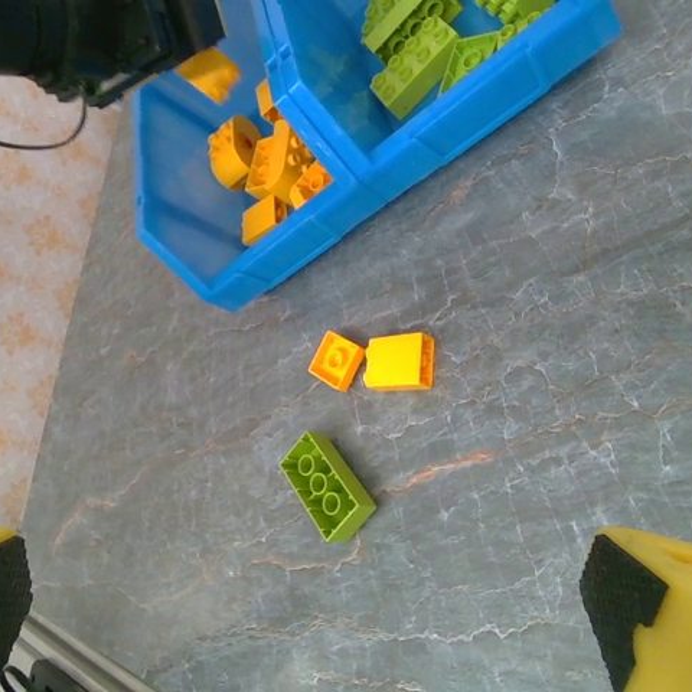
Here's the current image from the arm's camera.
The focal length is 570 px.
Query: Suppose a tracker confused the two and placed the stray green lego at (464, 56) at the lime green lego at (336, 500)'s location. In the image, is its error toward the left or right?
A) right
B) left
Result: B) left
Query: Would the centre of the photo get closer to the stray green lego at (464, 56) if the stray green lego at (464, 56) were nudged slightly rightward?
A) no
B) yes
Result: A) no
